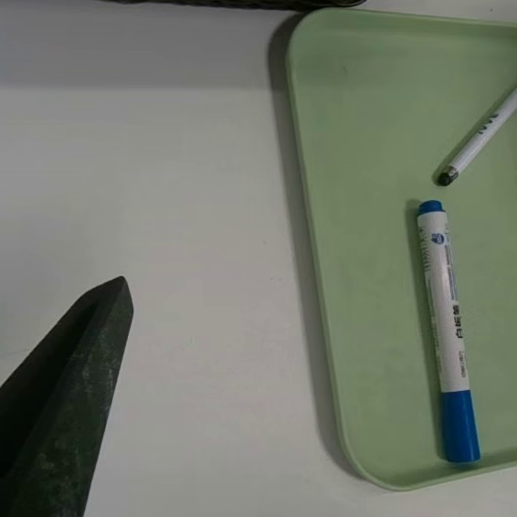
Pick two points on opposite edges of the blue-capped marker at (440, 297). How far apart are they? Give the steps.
True size ≈ 14.4 cm
Endpoints: (428, 201), (463, 462)
Size in the image = sqrt((463 - 428)^2 + (462 - 201)^2) = 263 px
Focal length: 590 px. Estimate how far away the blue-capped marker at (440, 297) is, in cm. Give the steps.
Distance from the camera = focal length * true size / size in the image = 590 * 14.4 / 263 = 32.3 cm
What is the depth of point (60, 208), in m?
0.281
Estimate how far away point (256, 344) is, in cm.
30.2
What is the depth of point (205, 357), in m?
0.292
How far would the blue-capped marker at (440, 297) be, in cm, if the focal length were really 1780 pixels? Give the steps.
Distance from the camera = focal length * true size / size in the image = 1780 * 14.4 / 263 = 97.5 cm
